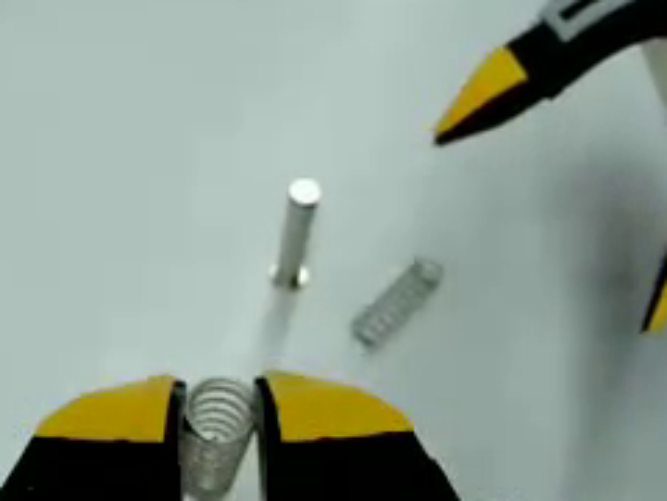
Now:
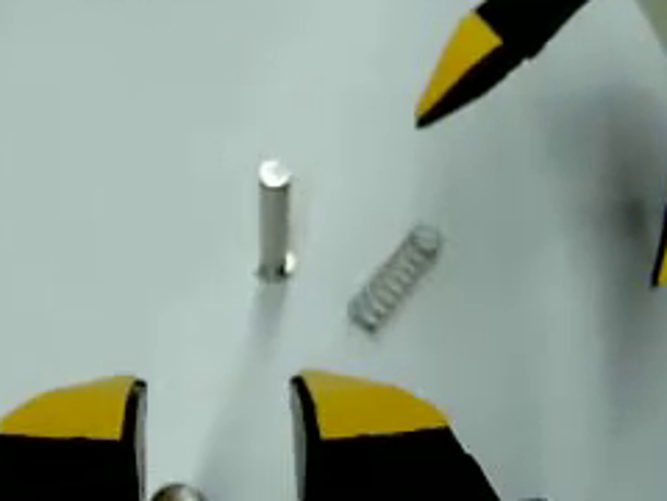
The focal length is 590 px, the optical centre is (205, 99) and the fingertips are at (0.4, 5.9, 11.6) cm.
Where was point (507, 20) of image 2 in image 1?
[534, 59]
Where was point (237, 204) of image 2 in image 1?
[256, 215]
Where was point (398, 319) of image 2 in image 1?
[396, 340]
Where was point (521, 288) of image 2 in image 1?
[512, 326]
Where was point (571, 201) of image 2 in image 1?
[565, 250]
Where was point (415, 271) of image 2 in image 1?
[415, 298]
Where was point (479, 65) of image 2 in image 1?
[502, 96]
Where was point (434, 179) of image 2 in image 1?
[440, 213]
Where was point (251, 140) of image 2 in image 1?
[274, 156]
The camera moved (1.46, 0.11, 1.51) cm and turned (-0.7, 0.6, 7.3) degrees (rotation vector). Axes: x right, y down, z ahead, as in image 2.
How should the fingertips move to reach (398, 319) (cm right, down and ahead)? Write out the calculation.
Match in image 1: (396, 340)
Lens distortion: too large to triangulate
Depth by eye: about 21.8 cm
Right of the camera: about 7.8 cm
Down from the camera: about 8.9 cm
From the fingertips = (right, down, depth) - fingertips = (7.8, 8.9, 21.8) - (0.4, 5.9, 11.6) = (7.4, 3.0, 10.2) cm
Between the fingers? no
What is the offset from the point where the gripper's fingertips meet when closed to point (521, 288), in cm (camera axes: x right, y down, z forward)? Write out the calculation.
Match in image 1: (512, 326)
Lens distortion: too large to triangulate
Depth by eye: about 21.9 cm
Right of the camera: about 13.6 cm
Down from the camera: about 8.1 cm
From the fingertips = (right, down, depth) - fingertips = (13.6, 8.1, 21.9) - (0.4, 5.9, 11.6) = (13.2, 2.2, 10.3) cm
Between the fingers? no
